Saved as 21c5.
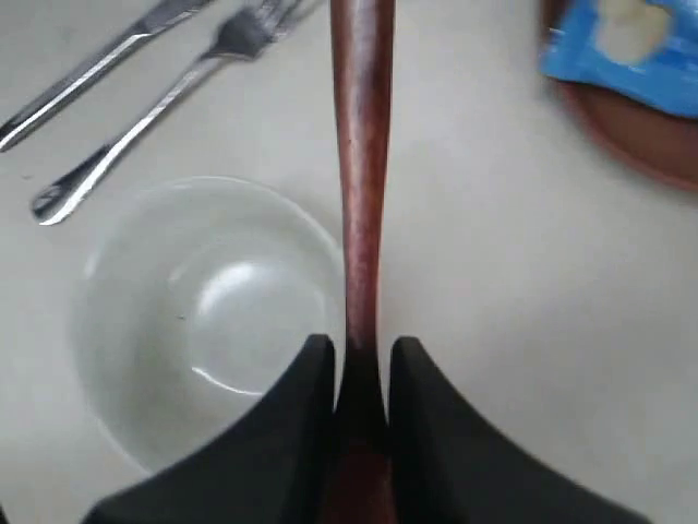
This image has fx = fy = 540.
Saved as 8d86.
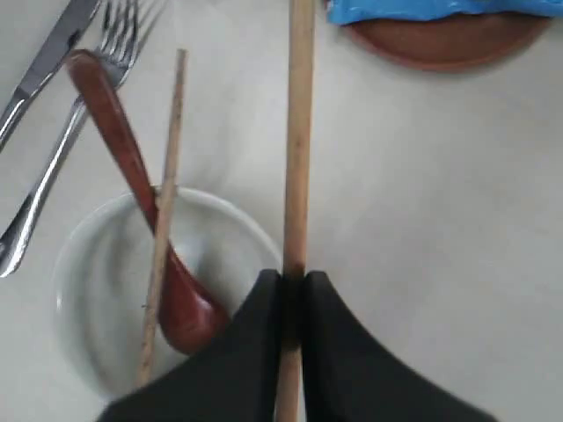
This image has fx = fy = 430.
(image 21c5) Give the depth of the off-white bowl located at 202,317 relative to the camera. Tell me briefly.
Looks like 27.2 centimetres.
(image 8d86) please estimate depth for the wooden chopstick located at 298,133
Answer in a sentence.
The depth is 11.1 centimetres.
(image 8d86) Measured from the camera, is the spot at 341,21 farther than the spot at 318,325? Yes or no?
yes
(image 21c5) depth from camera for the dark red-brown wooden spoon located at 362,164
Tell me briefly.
10.3 centimetres or so.
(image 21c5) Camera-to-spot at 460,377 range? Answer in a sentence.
That's 25.0 centimetres.
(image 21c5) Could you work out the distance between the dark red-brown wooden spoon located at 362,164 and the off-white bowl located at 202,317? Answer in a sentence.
They're about 19.4 centimetres apart.
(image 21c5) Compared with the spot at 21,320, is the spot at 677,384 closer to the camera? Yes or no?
yes
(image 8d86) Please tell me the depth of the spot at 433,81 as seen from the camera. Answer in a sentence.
The camera is 25.6 centimetres from the spot at 433,81.
